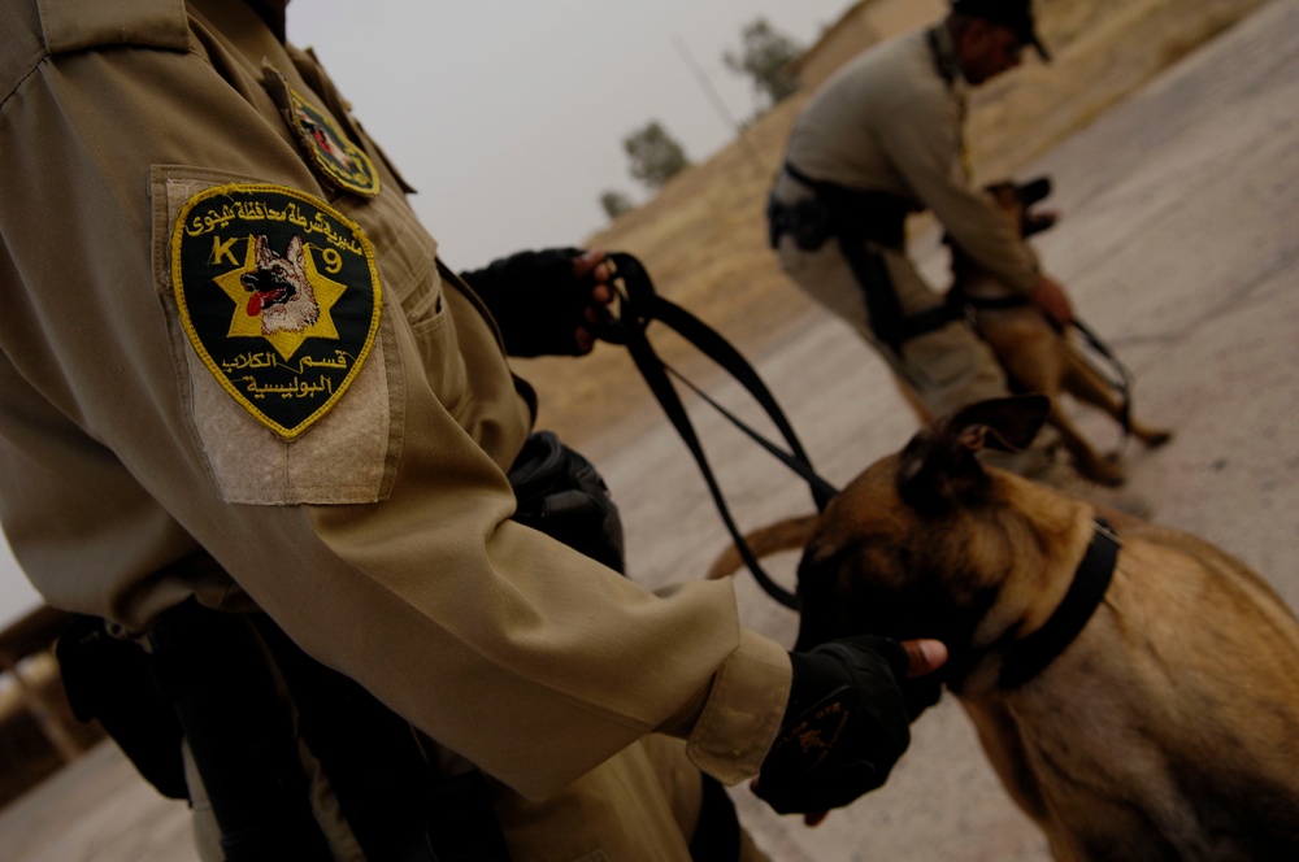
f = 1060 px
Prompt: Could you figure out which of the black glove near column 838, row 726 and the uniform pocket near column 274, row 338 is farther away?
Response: the black glove

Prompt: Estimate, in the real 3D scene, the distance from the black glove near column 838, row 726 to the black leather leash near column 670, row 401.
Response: 42.2 centimeters

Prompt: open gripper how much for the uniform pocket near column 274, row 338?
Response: 10.9 centimeters

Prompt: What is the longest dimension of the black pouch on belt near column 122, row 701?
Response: 14.6 centimeters

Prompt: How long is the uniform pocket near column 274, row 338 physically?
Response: 17.7 centimeters

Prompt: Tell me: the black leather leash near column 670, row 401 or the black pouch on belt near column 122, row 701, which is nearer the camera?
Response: the black pouch on belt

